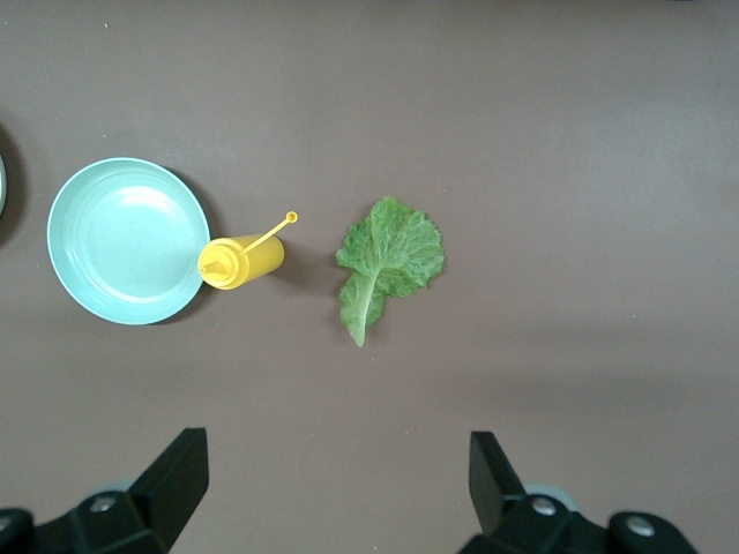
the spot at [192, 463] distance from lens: 138 millimeters.
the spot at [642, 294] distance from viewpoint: 538 millimeters.
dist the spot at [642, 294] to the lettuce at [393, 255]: 307 millimeters.
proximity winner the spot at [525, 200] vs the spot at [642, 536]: The spot at [642, 536].
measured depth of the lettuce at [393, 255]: 525 millimeters.
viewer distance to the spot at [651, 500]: 573 millimeters.
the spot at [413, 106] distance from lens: 519 millimeters.
